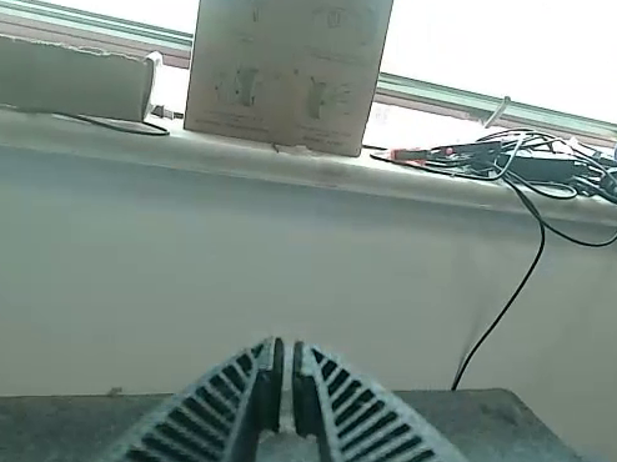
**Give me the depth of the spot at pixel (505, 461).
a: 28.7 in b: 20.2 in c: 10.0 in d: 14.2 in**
b

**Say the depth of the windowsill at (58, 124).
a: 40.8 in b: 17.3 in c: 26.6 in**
b

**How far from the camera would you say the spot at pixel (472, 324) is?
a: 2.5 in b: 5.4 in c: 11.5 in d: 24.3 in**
d

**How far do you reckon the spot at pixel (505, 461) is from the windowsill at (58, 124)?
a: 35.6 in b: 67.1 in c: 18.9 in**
c

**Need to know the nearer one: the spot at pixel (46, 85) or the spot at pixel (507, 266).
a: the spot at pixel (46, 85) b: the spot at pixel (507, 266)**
a

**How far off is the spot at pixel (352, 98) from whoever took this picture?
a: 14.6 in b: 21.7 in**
b

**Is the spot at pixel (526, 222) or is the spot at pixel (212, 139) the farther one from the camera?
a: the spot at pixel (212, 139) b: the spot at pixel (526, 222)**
b

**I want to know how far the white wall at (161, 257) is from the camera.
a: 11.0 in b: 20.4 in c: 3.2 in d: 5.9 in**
b

